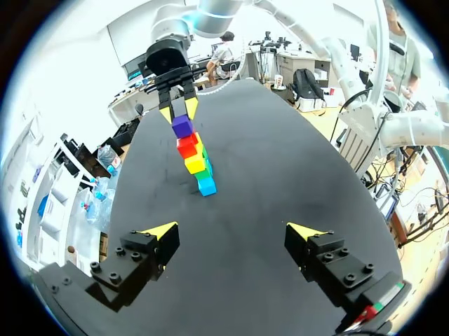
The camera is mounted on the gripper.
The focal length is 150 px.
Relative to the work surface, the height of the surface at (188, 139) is 0.120 m.
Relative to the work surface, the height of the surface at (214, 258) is 0.000 m.
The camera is 0.271 m above the work surface.
